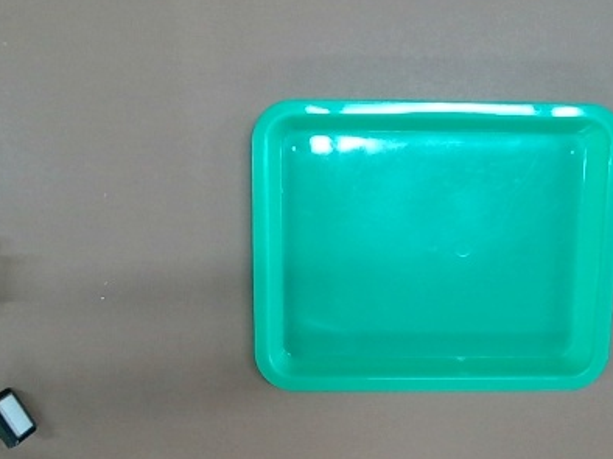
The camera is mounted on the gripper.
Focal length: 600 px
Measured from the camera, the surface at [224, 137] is 22.2in away.
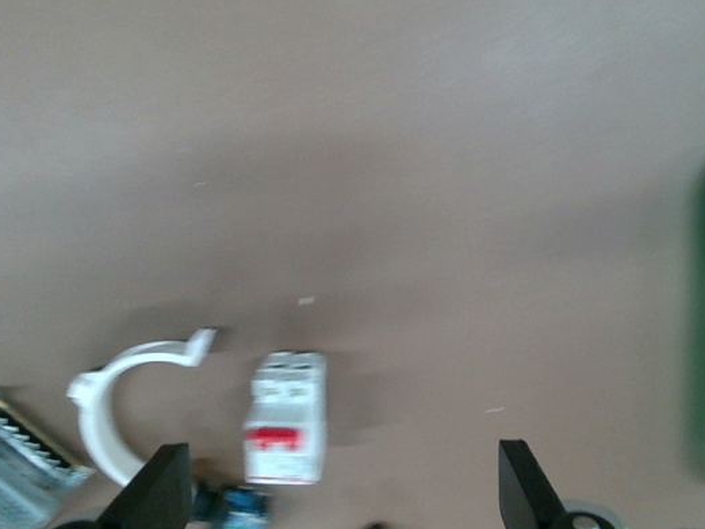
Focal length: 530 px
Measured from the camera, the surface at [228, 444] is 15.8in away.
